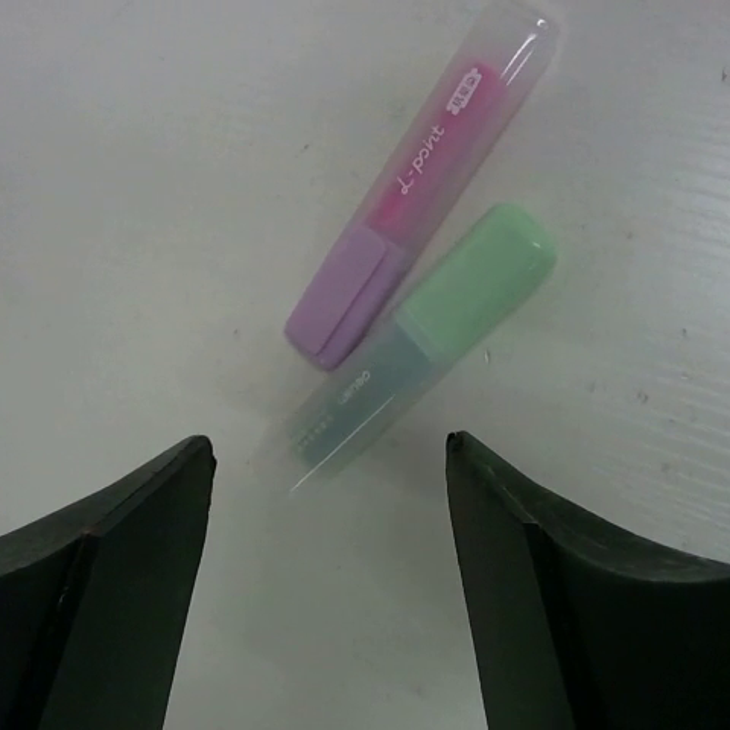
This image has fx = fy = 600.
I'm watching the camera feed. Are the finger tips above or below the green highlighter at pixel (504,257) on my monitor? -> below
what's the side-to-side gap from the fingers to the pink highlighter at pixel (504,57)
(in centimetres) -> 5.0 cm to the right
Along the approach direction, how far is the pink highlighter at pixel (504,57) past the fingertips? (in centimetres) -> 9.6 cm
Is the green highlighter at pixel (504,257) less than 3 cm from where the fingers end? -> no
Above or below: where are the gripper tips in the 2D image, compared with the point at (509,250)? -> below
